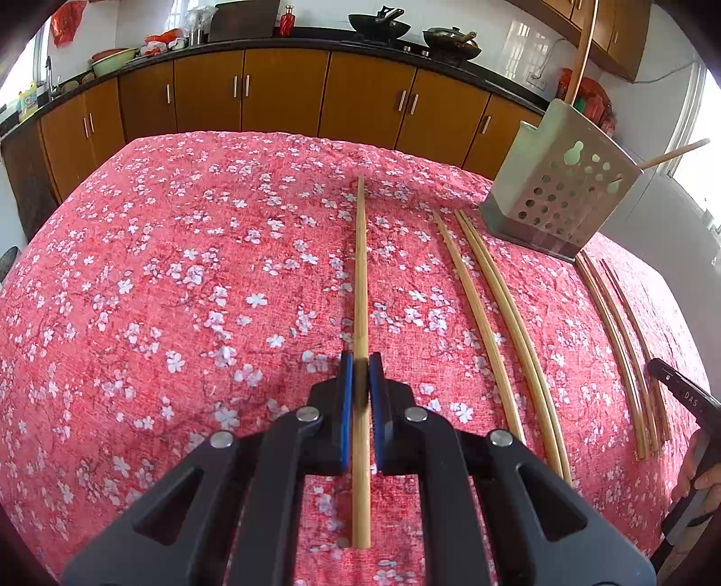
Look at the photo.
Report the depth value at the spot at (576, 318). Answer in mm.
193

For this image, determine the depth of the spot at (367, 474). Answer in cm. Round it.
10

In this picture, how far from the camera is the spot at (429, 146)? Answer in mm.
1230

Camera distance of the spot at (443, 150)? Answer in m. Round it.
1.24

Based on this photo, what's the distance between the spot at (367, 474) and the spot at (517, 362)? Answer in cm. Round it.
12

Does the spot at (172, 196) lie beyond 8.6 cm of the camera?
Yep

